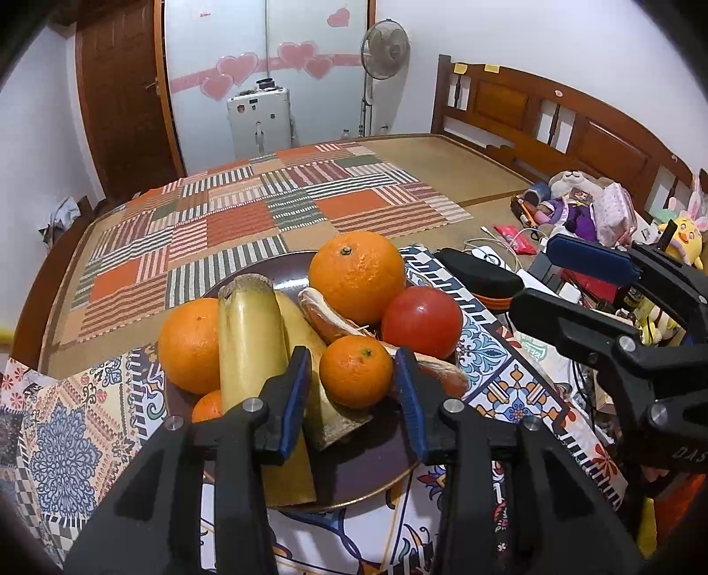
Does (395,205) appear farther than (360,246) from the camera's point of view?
Yes

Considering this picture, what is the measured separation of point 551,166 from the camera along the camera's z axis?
866mm

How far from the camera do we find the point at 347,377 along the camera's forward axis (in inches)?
4.27

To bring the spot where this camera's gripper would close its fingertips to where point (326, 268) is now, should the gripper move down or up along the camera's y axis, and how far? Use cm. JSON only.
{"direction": "up", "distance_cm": 4.5}

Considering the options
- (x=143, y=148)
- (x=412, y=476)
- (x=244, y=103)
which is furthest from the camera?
(x=143, y=148)

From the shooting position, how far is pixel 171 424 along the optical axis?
0.202 ft

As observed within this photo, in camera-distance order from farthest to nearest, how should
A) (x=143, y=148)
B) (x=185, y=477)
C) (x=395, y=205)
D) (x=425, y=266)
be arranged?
(x=143, y=148)
(x=395, y=205)
(x=425, y=266)
(x=185, y=477)

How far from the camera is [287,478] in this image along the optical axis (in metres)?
0.084

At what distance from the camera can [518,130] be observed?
3.052 ft

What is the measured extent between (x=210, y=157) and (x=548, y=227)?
6.548ft

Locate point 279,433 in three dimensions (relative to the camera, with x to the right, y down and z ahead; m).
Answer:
(-0.022, 0.043, 0.069)

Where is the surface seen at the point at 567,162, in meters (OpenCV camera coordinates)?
(0.885, -0.510, 0.787)

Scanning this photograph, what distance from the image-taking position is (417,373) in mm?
96

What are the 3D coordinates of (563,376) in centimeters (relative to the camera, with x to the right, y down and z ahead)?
(33.8, 14.8, 32.7)

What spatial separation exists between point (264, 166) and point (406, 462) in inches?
42.19

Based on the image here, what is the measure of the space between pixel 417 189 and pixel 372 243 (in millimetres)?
716

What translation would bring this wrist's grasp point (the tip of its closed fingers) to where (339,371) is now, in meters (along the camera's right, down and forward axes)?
(-0.006, 0.001, -0.021)

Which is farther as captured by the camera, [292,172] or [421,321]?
[292,172]

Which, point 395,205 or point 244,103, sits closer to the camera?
point 395,205

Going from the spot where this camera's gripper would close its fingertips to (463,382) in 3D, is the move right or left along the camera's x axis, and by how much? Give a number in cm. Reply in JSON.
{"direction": "right", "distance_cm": 5.2}

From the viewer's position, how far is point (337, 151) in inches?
42.03

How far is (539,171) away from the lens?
0.932m

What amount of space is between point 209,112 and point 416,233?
67.57 inches

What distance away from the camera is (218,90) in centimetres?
130.0

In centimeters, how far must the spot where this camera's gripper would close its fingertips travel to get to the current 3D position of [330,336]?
2.1

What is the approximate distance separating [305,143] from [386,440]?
212.2cm

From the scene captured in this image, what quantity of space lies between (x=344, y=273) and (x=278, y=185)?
0.766 m
